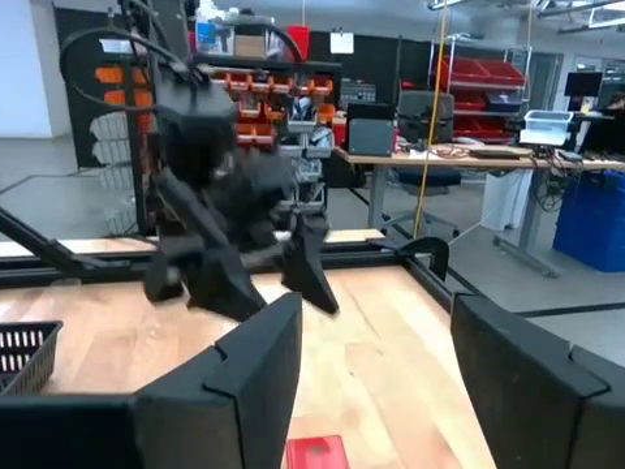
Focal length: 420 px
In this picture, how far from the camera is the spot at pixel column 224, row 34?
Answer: 7.1 ft
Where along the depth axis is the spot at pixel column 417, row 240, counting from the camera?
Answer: 2.3 ft
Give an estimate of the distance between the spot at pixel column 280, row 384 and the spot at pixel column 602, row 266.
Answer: 10.7 ft
